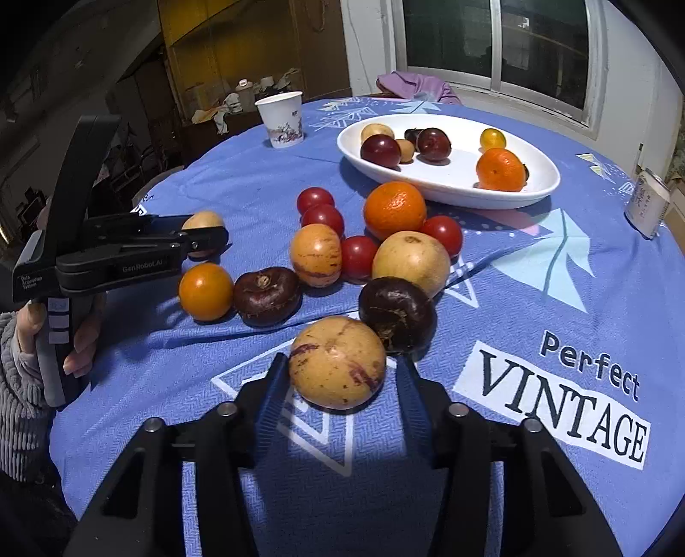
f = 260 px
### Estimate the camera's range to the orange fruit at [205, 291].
approx. 14.0 centimetres

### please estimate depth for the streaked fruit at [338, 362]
approx. 10.2 centimetres

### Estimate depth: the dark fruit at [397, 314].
approx. 11.4 centimetres

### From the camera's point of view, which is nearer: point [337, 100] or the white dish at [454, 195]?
the white dish at [454, 195]

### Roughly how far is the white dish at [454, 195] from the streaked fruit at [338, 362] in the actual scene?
approx. 14.9 centimetres

